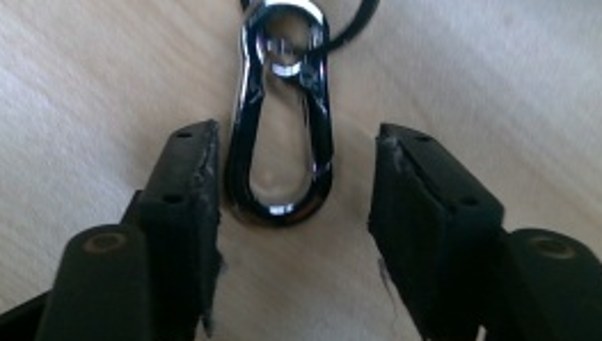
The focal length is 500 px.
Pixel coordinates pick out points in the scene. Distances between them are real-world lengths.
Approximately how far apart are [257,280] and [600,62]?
0.093 m

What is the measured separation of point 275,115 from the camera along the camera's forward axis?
4.32 inches

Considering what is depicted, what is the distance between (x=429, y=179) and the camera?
80 millimetres

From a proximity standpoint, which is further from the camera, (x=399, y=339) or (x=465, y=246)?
(x=399, y=339)

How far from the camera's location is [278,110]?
10.9cm

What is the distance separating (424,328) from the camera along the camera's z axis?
3.19 inches

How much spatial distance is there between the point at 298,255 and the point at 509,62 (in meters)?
0.065

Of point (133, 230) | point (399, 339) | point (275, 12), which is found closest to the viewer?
point (133, 230)

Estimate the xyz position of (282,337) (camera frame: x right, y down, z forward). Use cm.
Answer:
(-0.5, 4.0, 12.2)

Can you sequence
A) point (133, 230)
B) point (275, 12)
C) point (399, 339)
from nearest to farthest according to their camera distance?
1. point (133, 230)
2. point (275, 12)
3. point (399, 339)

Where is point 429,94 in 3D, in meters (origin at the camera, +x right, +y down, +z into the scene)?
(0.028, -0.017, 0.114)

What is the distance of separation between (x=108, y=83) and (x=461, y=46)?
3.06 inches

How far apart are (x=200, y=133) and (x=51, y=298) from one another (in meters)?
0.045

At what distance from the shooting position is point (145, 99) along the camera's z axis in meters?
0.104

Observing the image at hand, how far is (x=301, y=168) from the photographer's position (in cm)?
11.3

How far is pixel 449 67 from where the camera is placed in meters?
0.113

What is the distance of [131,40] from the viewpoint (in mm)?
101

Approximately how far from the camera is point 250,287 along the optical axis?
0.385 ft

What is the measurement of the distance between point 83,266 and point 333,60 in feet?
0.224

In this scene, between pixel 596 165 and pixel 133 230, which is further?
pixel 596 165

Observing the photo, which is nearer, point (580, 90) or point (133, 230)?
point (133, 230)

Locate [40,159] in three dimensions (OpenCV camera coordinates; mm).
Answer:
(-57, -2, 104)
